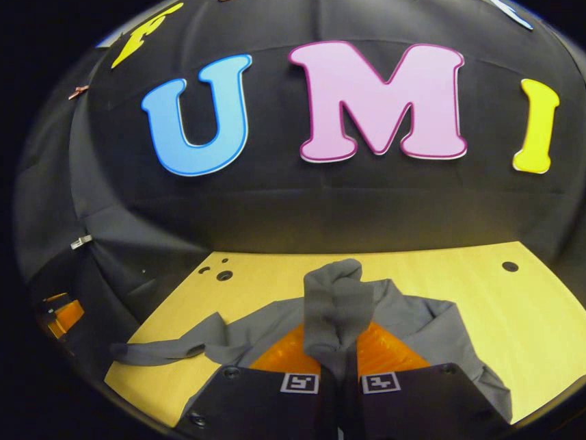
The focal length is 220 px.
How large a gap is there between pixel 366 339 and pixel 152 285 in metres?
0.896

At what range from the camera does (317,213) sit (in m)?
0.547

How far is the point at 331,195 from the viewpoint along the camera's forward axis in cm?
50.4

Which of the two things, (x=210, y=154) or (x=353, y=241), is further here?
(x=353, y=241)

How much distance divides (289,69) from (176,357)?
2.271 feet

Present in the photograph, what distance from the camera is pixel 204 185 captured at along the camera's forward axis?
543 millimetres

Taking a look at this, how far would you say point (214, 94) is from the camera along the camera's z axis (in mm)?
388

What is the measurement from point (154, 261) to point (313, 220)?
58.6 centimetres

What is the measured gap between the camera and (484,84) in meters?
0.239

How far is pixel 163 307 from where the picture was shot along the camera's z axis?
20.27 inches

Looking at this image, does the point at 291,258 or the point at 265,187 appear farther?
the point at 291,258

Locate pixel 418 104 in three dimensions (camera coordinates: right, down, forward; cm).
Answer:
(23.0, -26.0, 32.1)

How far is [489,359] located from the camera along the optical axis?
0.184 meters

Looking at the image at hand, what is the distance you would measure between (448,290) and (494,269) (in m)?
0.184

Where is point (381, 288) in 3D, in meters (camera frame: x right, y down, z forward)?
(0.198, 0.179, 0.451)

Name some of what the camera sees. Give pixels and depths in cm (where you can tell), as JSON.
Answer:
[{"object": "yellow table", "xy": [529, 317]}, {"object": "grey collared shirt", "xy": [421, 321], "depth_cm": 33.0}]

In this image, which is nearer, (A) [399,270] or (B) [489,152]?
(B) [489,152]

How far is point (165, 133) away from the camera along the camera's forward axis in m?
0.429
